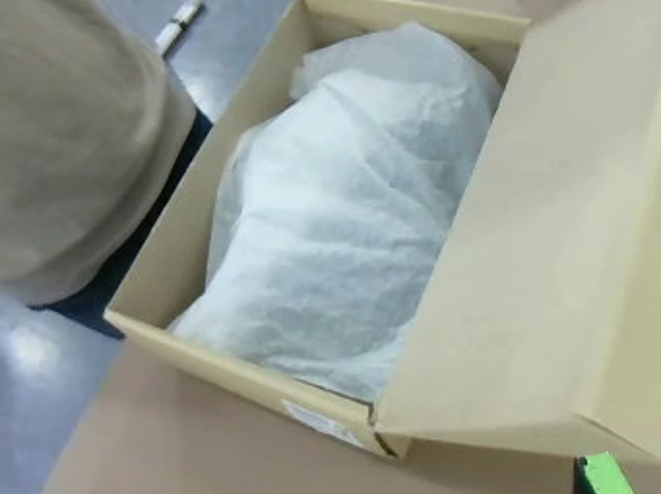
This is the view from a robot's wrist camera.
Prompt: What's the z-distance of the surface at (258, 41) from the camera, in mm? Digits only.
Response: 2047

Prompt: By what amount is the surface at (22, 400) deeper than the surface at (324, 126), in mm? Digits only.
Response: 1215

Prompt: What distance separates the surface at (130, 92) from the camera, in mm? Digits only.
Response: 747

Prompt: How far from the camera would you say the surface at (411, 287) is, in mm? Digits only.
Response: 485

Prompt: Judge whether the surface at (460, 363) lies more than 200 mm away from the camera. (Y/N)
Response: Y

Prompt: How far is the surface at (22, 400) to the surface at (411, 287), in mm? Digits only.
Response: 1581

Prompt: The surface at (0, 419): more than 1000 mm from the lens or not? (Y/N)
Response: Y

